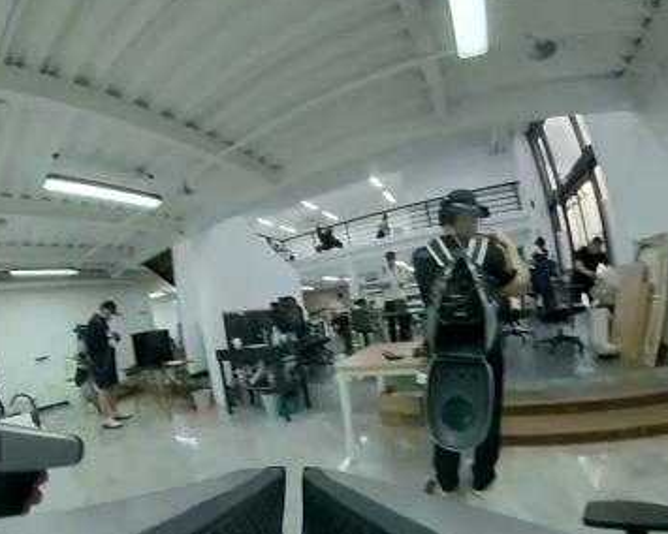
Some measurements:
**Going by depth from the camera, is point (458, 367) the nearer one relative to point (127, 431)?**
yes

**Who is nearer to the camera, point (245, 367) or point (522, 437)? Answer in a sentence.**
Out of point (245, 367) and point (522, 437), closest to the camera is point (522, 437).

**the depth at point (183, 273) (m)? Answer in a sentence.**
From the lens, point (183, 273) is about 4.46 m away.

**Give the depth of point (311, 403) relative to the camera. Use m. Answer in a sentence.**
Seen from the camera, point (311, 403) lies at a depth of 3.24 m.

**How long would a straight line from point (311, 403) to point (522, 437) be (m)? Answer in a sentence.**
A string stretched from point (311, 403) to point (522, 437) would measure 2.35 m.

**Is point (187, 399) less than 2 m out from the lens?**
no

